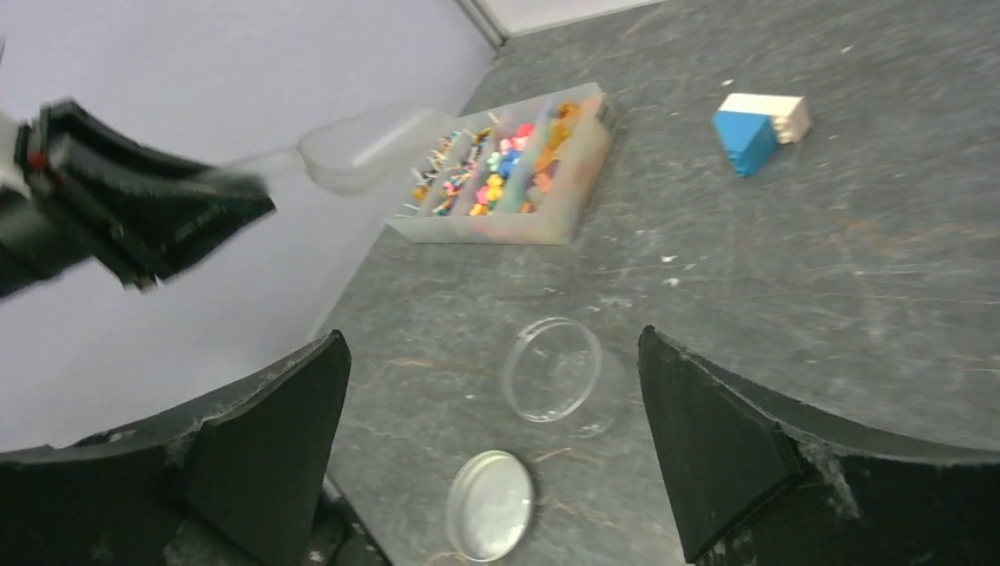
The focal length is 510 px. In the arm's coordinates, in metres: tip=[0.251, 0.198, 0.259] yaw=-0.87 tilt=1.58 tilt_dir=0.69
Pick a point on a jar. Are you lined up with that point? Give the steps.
Jar: at (552, 368)
Where the gripper would land if lowered vertically: (740, 527)
Error right in the image ≈ -0.117 m
Error up in the image ≈ 0.148 m
Image right, in the arm's axes = (cos(yaw), sin(yaw)) = (cos(-0.87), sin(-0.87)) = (0.645, -0.764)
Image up, in the arm's axes = (-sin(yaw), cos(yaw)) = (0.764, 0.645)
Move = error right · image right + error up · image up = -0.117 · (0.645, -0.764) + 0.148 · (0.764, 0.645) = (0.038, 0.185) m
New position = tip + move = (0.251, 0.198) + (0.038, 0.185) = (0.289, 0.383) m
Length of the move = √(0.038² + 0.185²) = 0.189 m
Lined up (within 0.02 m)? 0.189 ≥ 0.02, so no
